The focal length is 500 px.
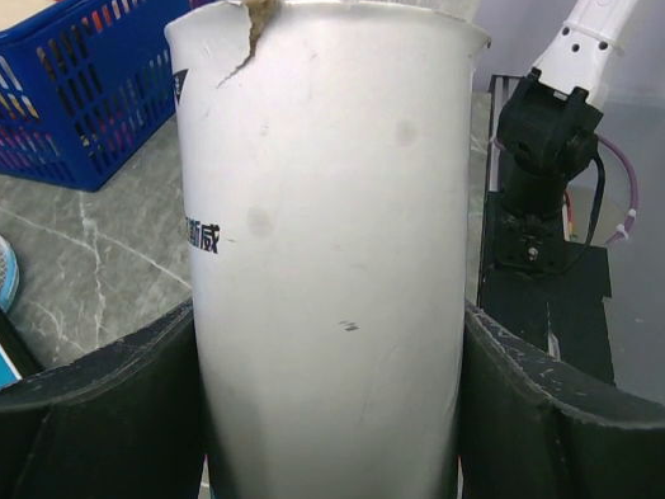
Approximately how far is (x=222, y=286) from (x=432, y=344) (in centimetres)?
4.2

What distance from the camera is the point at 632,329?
43.4cm

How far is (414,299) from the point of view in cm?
9.1

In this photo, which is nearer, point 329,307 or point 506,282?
point 329,307

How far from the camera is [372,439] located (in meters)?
0.094

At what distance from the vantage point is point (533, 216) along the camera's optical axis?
0.519 m

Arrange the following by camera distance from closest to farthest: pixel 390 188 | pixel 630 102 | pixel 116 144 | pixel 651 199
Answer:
pixel 390 188
pixel 651 199
pixel 116 144
pixel 630 102

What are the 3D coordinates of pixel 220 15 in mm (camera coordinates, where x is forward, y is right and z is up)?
(81, -18, 38)

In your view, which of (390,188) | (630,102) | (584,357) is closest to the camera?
(390,188)

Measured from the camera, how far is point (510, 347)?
100 mm

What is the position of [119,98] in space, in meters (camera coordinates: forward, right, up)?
(0.592, -0.249, 0.178)

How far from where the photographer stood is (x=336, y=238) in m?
0.085

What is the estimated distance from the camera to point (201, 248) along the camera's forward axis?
98mm

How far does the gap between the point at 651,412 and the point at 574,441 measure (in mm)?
16

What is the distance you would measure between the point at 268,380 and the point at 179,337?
0.083 feet

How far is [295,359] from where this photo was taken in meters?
0.090

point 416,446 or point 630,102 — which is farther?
point 630,102

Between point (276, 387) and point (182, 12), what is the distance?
69.1cm

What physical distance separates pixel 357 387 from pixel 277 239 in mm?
31

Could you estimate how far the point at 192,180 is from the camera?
0.316 ft

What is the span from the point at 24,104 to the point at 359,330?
21.08 inches

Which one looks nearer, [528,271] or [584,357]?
[584,357]

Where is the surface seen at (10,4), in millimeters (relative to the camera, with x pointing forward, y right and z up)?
(487, -309, 235)
